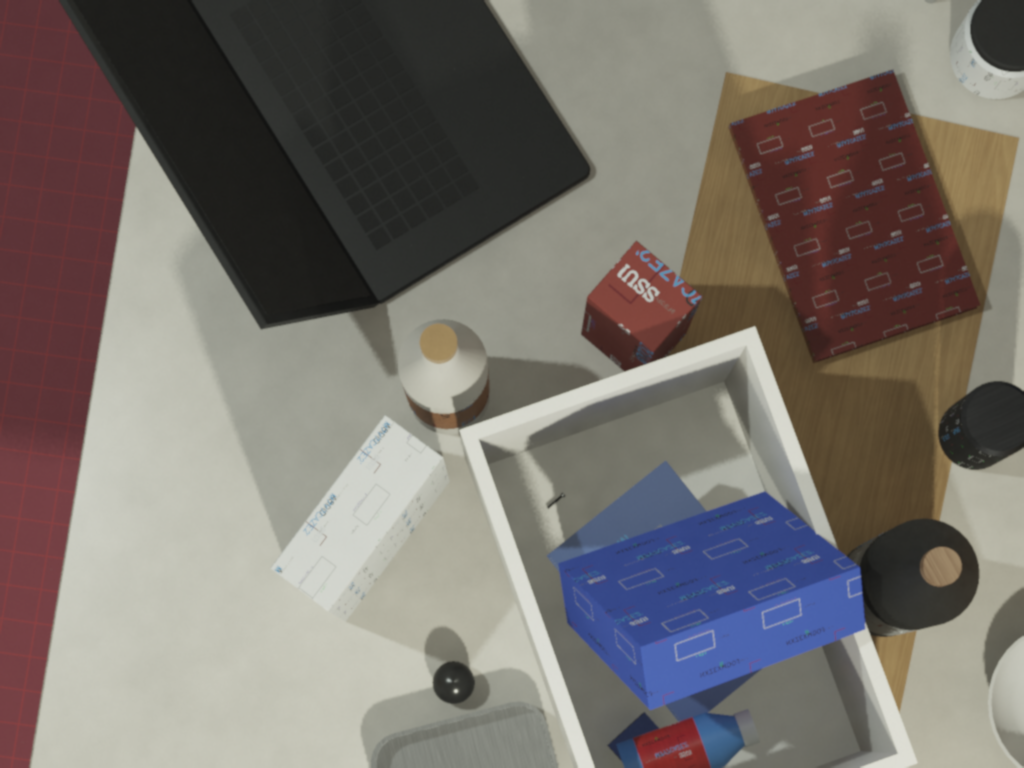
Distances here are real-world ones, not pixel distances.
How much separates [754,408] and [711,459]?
135mm

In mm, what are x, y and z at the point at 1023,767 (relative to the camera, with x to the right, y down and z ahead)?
(452, 339, 2138)

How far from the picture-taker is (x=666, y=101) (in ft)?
7.418

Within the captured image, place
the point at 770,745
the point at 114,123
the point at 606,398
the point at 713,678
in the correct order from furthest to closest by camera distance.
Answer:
the point at 114,123, the point at 770,745, the point at 606,398, the point at 713,678

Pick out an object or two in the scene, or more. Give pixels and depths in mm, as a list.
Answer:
- laptop (333,136): 2245 mm
- bottle (691,742): 2029 mm

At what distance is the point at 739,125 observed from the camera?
7.347 ft

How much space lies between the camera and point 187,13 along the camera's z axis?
2.239 m

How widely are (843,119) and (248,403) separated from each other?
0.609 metres

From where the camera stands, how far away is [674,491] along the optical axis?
2.093 meters

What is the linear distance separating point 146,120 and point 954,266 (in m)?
0.745

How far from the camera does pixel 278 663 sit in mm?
2189

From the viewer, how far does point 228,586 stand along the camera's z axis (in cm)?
219.8

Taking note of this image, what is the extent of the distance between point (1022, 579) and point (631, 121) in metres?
0.554

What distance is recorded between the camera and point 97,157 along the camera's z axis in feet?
10.375

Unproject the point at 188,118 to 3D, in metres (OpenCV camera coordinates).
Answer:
(-0.284, -0.233, 2.121)

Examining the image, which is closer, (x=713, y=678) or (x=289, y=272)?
(x=713, y=678)

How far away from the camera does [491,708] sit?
2.155m

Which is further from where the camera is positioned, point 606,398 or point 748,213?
point 748,213
